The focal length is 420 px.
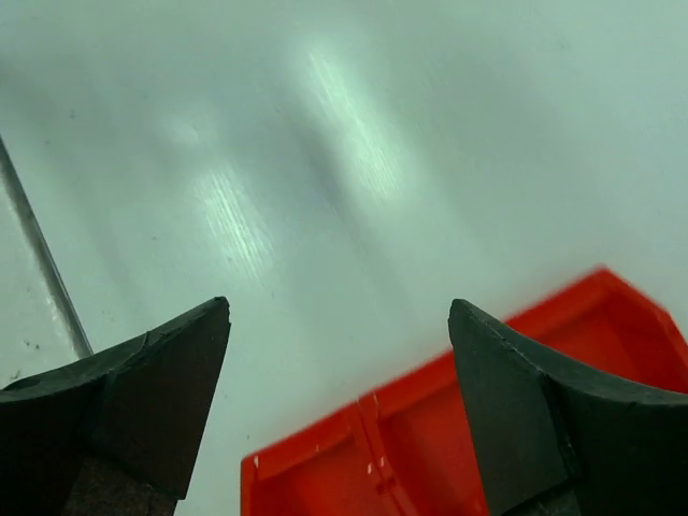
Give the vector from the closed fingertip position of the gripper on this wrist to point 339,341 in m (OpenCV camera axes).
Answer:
(-0.008, 0.063, 0.252)

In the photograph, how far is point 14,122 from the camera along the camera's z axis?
1.478ft

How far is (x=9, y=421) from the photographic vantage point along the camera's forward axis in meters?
0.057

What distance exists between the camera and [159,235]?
1.397 ft

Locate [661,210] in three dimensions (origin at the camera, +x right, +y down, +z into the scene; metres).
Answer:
(0.280, -0.041, 0.379)

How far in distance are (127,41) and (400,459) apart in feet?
1.616

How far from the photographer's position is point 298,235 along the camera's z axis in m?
0.411

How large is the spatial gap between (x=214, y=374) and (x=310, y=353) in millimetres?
270

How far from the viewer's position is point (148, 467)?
94 mm

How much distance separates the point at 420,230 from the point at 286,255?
0.131m

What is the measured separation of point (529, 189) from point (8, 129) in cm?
54.5

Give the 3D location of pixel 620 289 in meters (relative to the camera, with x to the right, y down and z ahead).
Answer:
(0.212, 0.027, 0.331)

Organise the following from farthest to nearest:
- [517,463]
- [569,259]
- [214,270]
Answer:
[214,270] → [569,259] → [517,463]

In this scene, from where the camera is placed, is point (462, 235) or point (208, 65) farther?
point (208, 65)

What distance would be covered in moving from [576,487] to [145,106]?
48.5cm

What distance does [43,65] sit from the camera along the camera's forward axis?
0.451 m

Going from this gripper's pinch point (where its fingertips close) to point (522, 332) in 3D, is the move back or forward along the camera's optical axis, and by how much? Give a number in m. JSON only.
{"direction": "forward", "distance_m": 0.194}

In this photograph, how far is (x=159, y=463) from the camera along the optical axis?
0.326 ft

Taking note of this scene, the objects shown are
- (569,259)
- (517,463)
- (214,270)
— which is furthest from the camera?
(214,270)

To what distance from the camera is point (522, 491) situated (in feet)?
0.285

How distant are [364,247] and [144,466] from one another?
32.1 cm

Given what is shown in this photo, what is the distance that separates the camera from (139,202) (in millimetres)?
430

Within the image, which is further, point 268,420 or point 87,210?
point 87,210

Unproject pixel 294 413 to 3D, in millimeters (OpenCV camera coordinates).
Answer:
(-56, 150, 402)

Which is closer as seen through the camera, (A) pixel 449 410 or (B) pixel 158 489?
(B) pixel 158 489

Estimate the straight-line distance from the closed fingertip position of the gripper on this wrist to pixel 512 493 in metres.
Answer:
0.078

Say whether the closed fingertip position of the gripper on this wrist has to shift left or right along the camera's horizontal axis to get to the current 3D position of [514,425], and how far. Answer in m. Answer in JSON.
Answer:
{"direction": "right", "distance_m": 0.040}
